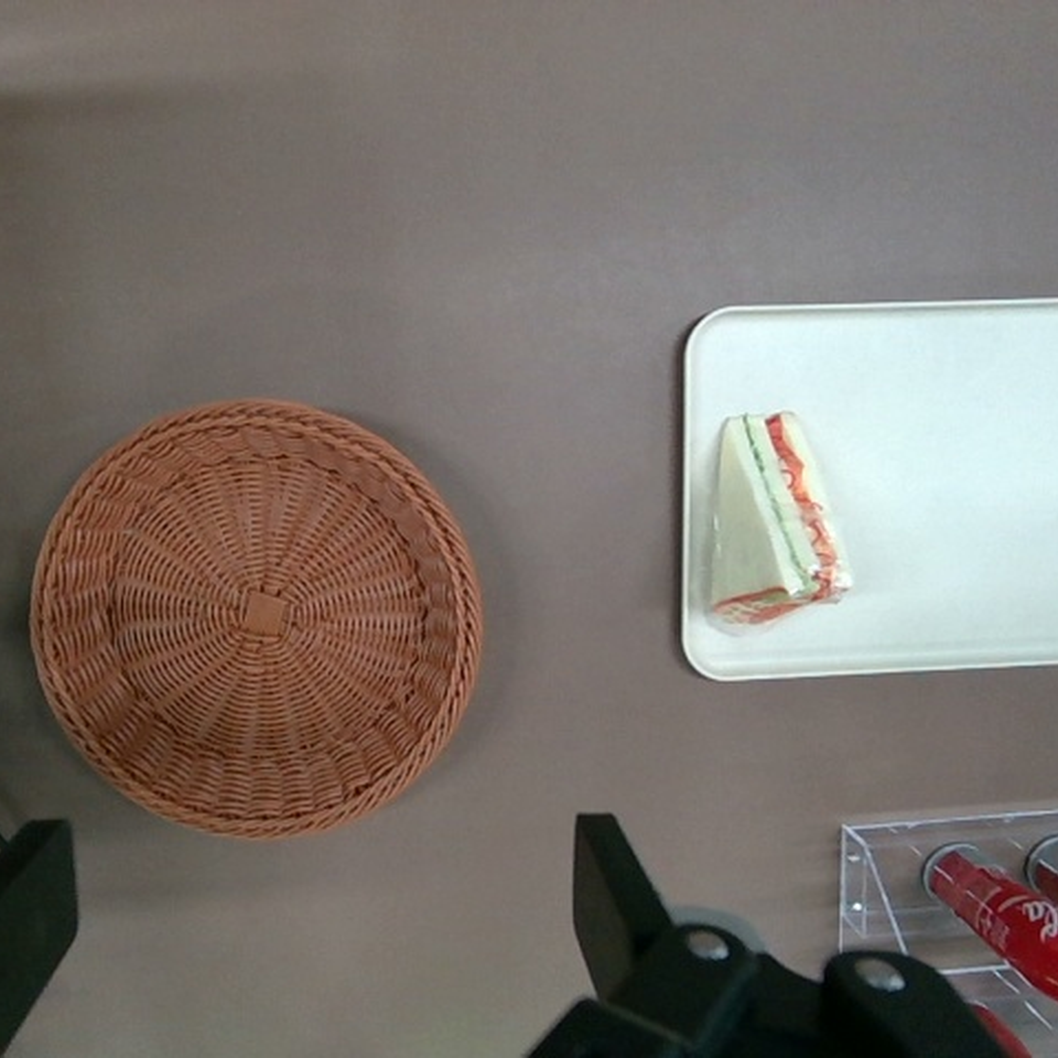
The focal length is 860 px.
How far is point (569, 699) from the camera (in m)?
0.631
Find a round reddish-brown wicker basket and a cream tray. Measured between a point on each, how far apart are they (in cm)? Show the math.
Round reddish-brown wicker basket: at (258, 613), depth ≈ 60.0 cm
Cream tray: at (964, 444), depth ≈ 61.1 cm
Gap across the image ≈ 51.8 cm
Depth gap = 61.1 - 60.0 = 1.1 cm
Straight-line distance = √(gap across the image² + depth gap²) = √(51.8² + 1.1²) = 51.8 cm
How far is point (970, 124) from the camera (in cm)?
58.0
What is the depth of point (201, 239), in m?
0.573
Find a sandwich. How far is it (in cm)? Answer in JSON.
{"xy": [776, 525], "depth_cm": 54.2}
